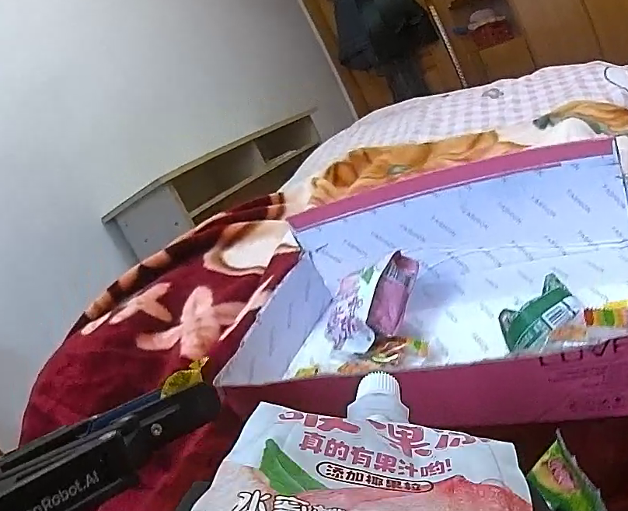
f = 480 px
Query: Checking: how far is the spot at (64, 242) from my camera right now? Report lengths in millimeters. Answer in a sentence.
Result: From the lens, the spot at (64, 242) is about 1579 mm away.
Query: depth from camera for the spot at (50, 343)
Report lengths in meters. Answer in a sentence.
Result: The distance between the lens and the spot at (50, 343) is 1.443 m.
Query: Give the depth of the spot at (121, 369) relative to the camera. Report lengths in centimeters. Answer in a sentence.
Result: The camera sees the spot at (121, 369) at a depth of 48.1 cm.
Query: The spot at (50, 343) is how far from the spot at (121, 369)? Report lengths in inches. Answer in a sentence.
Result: As the crow flies, the spot at (121, 369) to the spot at (50, 343) is 47.0 in.
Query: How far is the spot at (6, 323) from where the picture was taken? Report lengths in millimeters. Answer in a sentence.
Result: The depth of the spot at (6, 323) is 1330 mm.
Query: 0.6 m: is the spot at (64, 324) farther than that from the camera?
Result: Yes.
